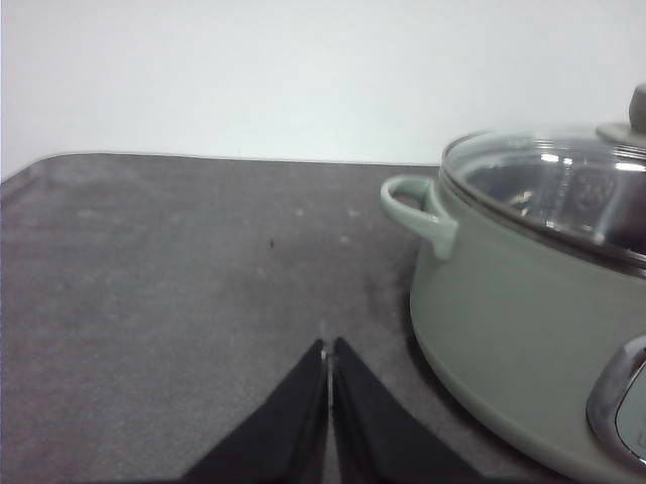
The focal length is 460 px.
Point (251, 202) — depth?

~22.8 in.

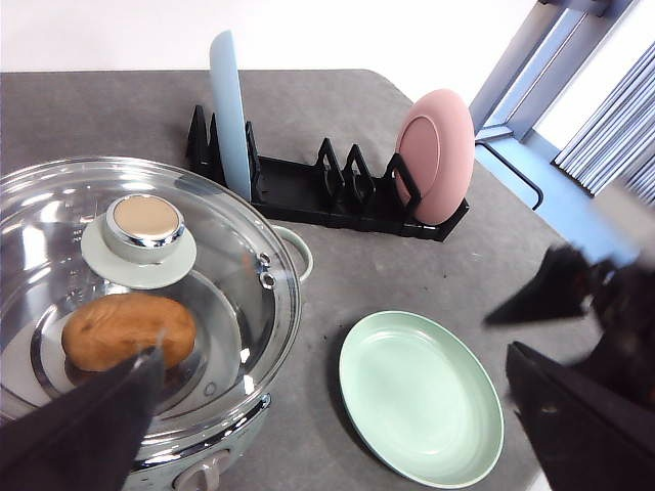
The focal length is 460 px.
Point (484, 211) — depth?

~35.2 in.

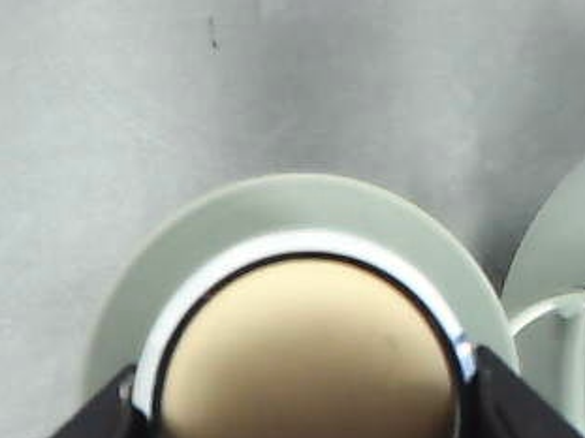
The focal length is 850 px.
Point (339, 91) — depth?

~15.9 in.

